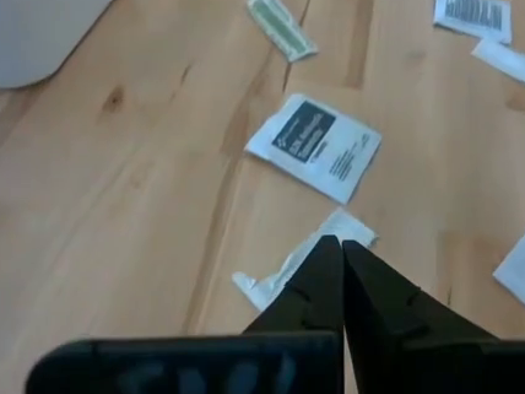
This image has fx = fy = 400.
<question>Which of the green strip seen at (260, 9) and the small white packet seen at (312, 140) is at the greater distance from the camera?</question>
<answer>The green strip is further away.</answer>
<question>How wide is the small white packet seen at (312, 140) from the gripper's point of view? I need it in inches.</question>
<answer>About 2.2 in, judging by the image.</answer>
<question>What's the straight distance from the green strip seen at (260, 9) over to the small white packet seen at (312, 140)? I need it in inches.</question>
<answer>The distance is about 4.4 in.</answer>
